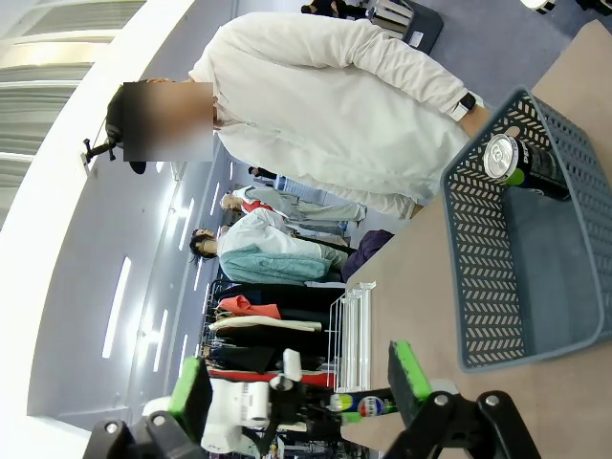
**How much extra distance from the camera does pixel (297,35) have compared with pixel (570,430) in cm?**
33.4

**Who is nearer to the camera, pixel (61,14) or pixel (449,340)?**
pixel (449,340)

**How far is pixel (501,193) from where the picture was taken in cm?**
53.0

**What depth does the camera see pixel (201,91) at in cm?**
67.4

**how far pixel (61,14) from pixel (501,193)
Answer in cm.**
441.0

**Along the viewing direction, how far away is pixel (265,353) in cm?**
177.3

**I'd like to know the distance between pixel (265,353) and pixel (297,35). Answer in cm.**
155.8

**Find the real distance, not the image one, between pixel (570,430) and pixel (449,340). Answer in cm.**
33.4

